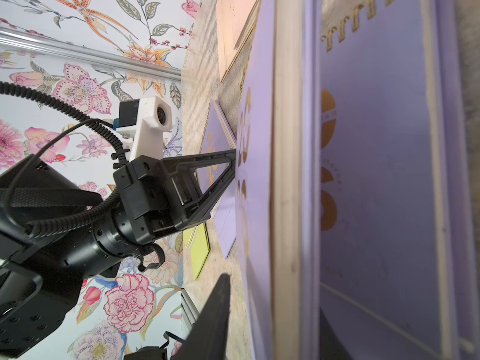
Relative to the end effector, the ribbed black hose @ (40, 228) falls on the left.
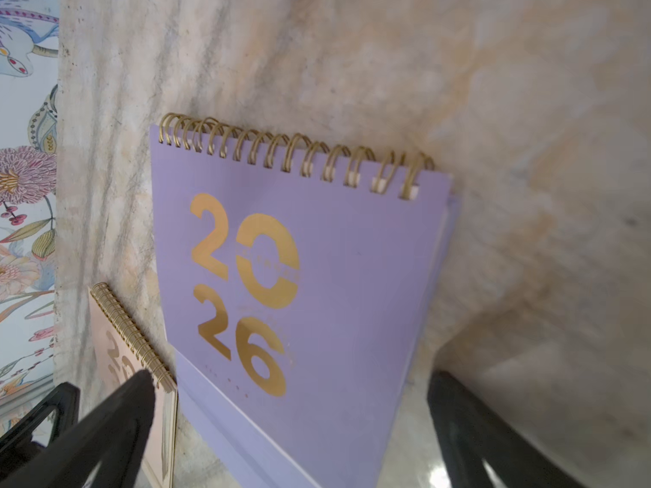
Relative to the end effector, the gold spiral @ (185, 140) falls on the left.
